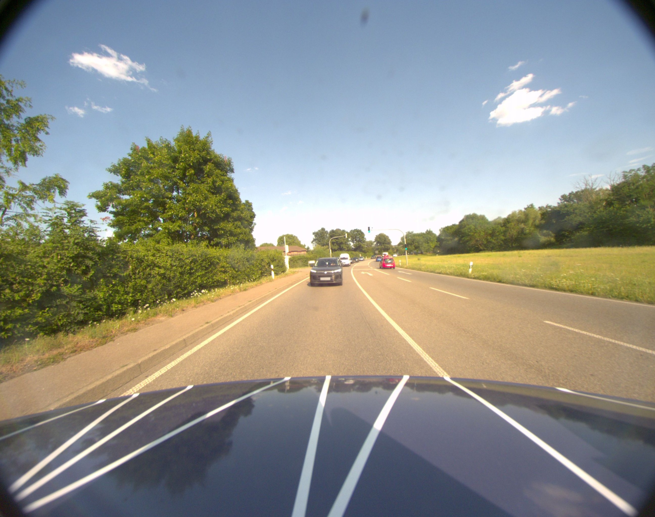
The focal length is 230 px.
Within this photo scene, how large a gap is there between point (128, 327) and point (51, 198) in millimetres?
6471

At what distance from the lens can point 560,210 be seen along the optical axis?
57929mm

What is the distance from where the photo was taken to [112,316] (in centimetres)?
552

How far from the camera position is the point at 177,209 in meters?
14.0

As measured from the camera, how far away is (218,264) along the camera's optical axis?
10.8m

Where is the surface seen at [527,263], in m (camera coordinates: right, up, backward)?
(15.76, -0.16, -18.24)

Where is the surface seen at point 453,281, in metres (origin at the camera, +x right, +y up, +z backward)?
(7.70, -1.25, -14.23)

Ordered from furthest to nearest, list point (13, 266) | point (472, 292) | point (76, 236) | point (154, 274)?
point (472, 292) > point (154, 274) > point (76, 236) > point (13, 266)

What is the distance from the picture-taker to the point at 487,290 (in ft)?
33.3

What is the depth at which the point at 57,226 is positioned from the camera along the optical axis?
16.5 ft

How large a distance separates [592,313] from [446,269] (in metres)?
12.8

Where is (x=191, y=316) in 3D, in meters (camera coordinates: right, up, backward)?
(-3.95, -1.61, -6.63)

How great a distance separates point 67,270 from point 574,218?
268ft

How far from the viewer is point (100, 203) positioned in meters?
13.4

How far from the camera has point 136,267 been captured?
679cm

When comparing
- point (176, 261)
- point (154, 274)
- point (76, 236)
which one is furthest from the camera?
point (176, 261)

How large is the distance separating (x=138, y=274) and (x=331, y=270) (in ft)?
28.0

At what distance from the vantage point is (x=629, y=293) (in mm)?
7314

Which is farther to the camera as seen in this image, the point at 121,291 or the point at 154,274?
the point at 154,274

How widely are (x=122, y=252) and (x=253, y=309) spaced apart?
13.2 ft

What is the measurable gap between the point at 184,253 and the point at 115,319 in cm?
360

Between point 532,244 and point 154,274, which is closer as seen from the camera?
point 154,274

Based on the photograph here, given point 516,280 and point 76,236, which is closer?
point 76,236
